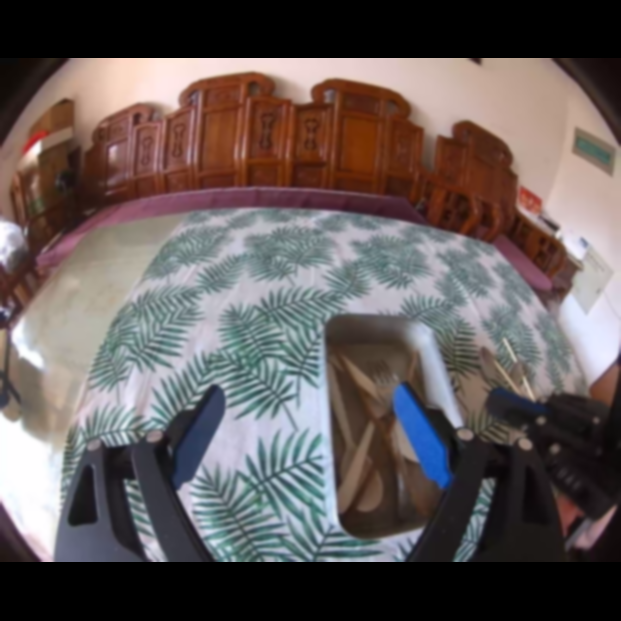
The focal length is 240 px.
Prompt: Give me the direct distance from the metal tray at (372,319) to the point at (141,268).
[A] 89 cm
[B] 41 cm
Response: B

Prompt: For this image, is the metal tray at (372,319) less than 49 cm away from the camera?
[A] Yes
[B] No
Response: A

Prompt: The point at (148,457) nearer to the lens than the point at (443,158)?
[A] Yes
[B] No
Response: A

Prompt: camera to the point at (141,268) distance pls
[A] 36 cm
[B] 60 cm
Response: A

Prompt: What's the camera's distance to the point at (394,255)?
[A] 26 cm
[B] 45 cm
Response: B

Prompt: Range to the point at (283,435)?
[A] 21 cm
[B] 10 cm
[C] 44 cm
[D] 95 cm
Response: A

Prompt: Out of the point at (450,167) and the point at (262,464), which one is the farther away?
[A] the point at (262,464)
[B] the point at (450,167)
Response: B

